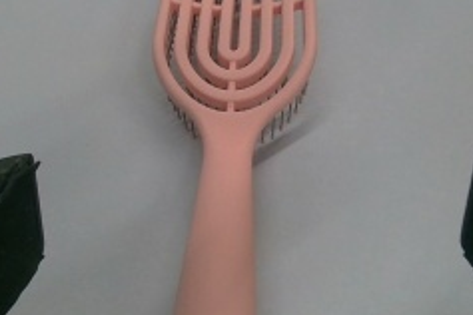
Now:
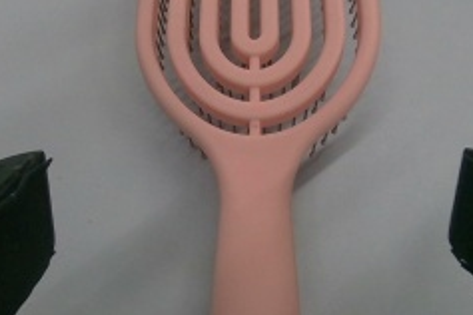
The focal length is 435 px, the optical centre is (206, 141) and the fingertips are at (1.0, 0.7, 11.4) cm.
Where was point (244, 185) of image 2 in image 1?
[220, 144]
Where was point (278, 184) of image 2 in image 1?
[245, 149]
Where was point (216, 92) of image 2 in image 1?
[205, 83]
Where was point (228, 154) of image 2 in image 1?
[210, 123]
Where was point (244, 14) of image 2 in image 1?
[228, 36]
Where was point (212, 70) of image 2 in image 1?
[203, 69]
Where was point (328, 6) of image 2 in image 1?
[284, 32]
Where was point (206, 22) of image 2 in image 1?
[201, 40]
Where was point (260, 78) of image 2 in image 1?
[236, 75]
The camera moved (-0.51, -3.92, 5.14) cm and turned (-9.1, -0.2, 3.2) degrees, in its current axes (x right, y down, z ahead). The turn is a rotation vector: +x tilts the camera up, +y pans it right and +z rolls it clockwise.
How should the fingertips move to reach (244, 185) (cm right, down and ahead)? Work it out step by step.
Same point in image 1: (220, 144)
Lens distortion: small
Without the rotation = (220, 144) rotated by (9.1, 0.2, -3.2) degrees = (220, 74)
Disparity in y = 74 - 185 = -111 px
Pixels from centre = 74 - 141 = -67 px
Depth = (focal length × move down - pixels from centre × move ahead) / disparity = (435 × (-3.92) - (-67) × 5.14) / (-111) = (-1705.2 - (-344.38)) / (-111) = -1360.82 / (-111) = 12.3 cm
Right of the camera = (x - centre x) × depth / focal length = (244 - 206) × 12.3 / 435 = 1.1 cm
Down from the camera = (y - centre y) × depth / focal length = (185 - 141) × 12.3 / 435 = 1.2 cm
From the fingertips = (right, down, depth) - fingertips = (1.1, 1.2, 12.3) - (1.0, 0.7, 11.4) = (0.1, 0.5, 0.9) cm
If I closed now, would that point be between the fingertips? maybe
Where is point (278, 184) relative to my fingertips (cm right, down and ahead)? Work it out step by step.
Same point in image 1: (245, 149)
Lens distortion: small
Without the rotation = (245, 149) rotated by (9.1, 0.2, -3.2) degrees = (245, 77)
Disparity in y = 77 - 184 = -107 px
Pixels from centre = 77 - 141 = -64 px
Depth = (focal length × move down - pixels from centre × move ahead) / disparity = (435 × (-3.92) - (-64) × 5.14) / (-107) = (-1705.2 - (-328.96)) / (-107) = -1376.24 / (-107) = 12.9 cm
Right of the camera = (x - centre x) × depth / focal length = (278 - 206) × 12.9 / 435 = 2.1 cm
Down from the camera = (y - centre y) × depth / focal length = (184 - 141) × 12.9 / 435 = 1.3 cm
From the fingertips = (right, down, depth) - fingertips = (2.1, 1.3, 12.9) - (1.0, 0.7, 11.4) = (1.1, 0.6, 1.5) cm
If I closed now, would that point be between the fingertips? maybe
